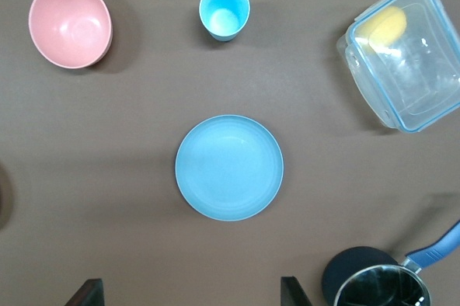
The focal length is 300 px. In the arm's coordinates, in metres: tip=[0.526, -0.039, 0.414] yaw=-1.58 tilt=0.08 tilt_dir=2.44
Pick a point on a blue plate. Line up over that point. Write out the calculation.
Blue plate: at (229, 163)
Spot straight below the gripper: (217, 164)
Gap right in the image ≈ 0.023 m
Gap up in the image ≈ 0.001 m
Image right, in the arm's axes = (cos(yaw), sin(yaw)) = (cos(-1.58), sin(-1.58)) = (-0.009, -1.000)
Image up, in the arm's axes = (-sin(yaw), cos(yaw)) = (1.000, -0.009)
Move = gap right × image right + gap up × image up = 0.023 × (-0.009, -1.000) + 0.001 × (1.000, -0.009) = (0.001, -0.023) m
Target = tip + move = (0.526, -0.039) + (0.001, -0.023) = (0.527, -0.062) m
Length of the move = √(0.001² + (-0.023)²) = 0.023 m
Already lined up (within 0.02 m)? 0.023 ≥ 0.02, so no
